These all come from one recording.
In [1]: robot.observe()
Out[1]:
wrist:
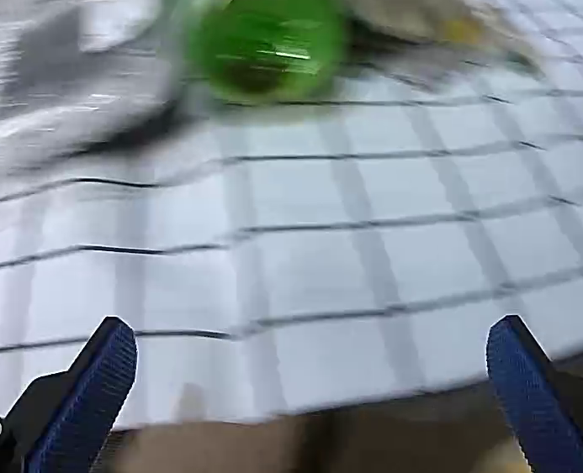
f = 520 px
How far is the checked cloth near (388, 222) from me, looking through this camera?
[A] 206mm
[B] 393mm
A
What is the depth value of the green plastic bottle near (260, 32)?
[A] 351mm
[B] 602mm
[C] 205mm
C
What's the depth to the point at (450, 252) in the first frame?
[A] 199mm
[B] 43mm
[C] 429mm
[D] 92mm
A
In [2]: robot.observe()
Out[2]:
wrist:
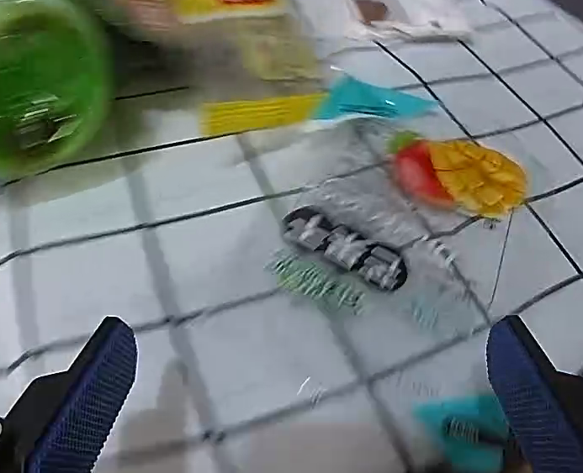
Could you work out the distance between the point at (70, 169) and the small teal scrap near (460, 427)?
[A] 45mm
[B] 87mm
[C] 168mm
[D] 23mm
C
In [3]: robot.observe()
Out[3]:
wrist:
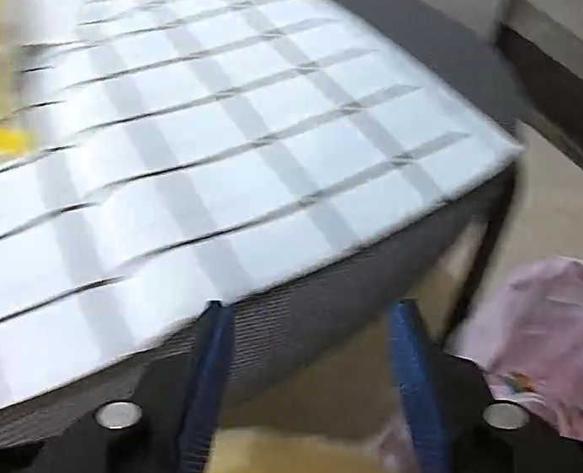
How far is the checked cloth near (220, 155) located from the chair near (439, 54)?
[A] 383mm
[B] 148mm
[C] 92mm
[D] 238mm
B
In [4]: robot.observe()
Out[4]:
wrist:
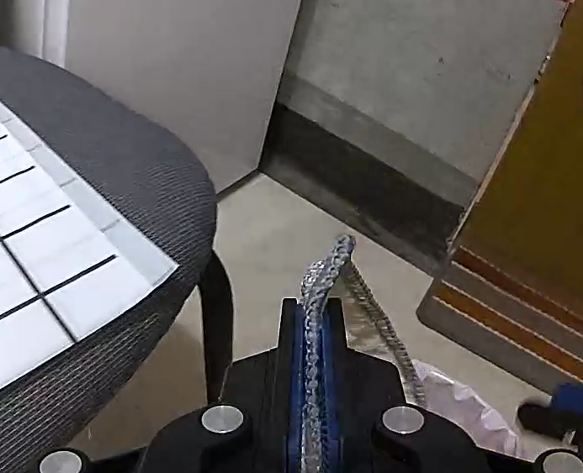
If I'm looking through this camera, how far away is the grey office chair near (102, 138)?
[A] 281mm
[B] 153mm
A
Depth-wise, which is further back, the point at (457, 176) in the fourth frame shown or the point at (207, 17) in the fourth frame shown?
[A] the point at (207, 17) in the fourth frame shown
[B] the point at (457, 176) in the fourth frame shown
B
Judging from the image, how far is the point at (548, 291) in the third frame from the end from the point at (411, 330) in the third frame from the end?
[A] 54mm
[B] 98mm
A
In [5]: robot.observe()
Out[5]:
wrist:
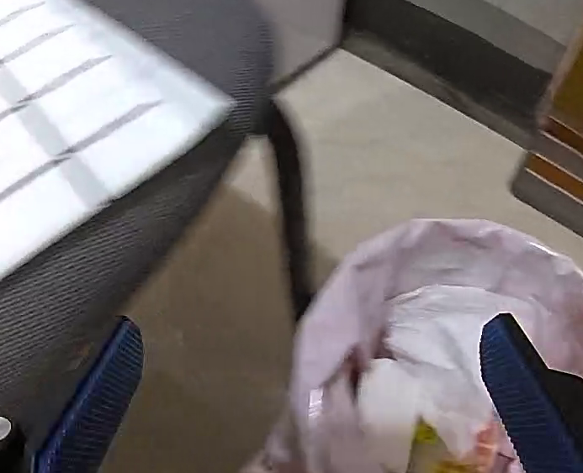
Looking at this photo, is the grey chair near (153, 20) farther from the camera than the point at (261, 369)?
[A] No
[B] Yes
A
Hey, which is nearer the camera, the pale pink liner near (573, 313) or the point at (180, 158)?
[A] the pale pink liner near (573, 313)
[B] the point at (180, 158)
B
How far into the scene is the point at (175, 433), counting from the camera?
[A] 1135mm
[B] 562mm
B
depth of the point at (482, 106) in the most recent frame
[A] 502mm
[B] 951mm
B
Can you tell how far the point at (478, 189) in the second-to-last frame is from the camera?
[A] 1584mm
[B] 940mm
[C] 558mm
B
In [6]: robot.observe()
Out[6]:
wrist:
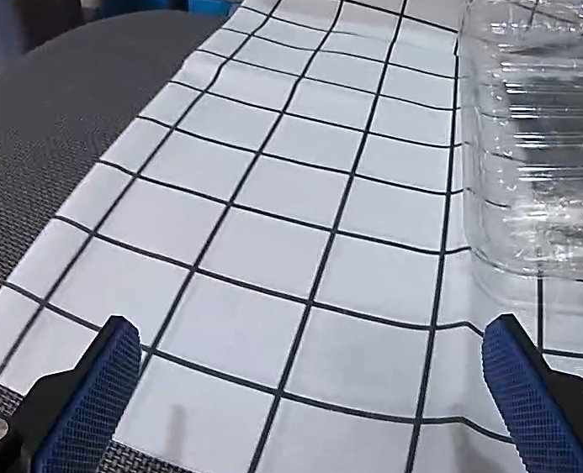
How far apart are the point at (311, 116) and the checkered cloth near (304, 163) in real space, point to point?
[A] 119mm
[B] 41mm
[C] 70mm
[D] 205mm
B
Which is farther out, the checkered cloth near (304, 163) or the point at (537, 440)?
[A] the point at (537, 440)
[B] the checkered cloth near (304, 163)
B
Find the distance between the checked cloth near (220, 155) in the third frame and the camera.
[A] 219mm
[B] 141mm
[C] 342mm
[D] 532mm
A
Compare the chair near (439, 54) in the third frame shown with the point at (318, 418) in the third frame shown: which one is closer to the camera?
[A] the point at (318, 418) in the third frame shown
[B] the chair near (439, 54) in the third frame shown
B
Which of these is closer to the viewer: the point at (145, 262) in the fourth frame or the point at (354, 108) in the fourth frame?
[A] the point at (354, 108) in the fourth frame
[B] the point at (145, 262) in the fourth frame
B
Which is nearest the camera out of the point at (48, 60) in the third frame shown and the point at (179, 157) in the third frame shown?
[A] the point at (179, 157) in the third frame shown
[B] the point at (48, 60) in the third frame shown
A
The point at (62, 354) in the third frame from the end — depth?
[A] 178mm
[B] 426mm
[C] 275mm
A
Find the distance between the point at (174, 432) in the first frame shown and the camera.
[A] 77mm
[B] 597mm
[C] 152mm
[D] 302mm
C
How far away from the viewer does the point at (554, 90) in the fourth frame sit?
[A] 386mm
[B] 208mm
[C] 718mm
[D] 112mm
C
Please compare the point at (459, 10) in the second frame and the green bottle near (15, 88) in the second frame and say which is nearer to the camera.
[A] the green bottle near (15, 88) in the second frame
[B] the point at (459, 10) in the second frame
A
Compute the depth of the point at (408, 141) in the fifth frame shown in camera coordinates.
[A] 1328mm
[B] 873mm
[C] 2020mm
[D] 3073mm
B
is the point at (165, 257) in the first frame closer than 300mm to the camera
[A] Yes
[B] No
A
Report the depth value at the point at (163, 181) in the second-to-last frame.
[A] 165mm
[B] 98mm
A
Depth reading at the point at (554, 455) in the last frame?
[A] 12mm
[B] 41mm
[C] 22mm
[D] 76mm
D
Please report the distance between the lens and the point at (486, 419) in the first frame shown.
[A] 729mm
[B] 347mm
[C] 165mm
C
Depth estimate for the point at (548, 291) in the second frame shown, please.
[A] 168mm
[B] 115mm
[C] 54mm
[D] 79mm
A
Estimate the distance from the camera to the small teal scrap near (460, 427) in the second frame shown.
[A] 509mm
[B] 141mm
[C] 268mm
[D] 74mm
B
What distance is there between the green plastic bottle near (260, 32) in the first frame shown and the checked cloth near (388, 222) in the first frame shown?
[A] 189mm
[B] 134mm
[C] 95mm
C
